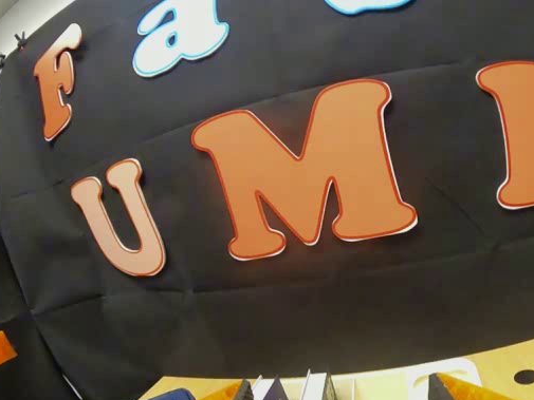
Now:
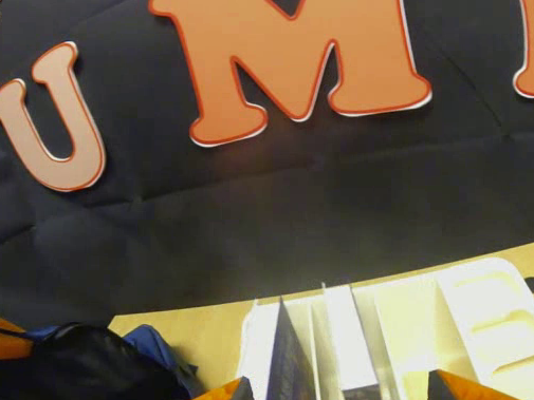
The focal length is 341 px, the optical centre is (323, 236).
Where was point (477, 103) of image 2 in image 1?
[463, 221]
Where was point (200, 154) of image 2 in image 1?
[237, 264]
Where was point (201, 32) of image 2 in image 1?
[232, 169]
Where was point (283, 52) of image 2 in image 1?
[294, 188]
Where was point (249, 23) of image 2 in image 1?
[266, 163]
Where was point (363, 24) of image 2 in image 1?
[354, 161]
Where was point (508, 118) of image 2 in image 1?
[495, 231]
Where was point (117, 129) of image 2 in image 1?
[174, 234]
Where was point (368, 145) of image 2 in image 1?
[369, 262]
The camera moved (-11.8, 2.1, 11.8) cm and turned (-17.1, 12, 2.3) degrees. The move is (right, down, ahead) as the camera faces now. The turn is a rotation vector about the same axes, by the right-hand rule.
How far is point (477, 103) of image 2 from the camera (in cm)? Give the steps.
Same point in image 1: (463, 221)
Lens distortion: too large to triangulate
Estimated depth ≈ 45.3 cm
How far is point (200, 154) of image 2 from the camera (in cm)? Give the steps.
Same point in image 1: (237, 264)
Lens distortion: too large to triangulate
Estimated depth ≈ 48.3 cm
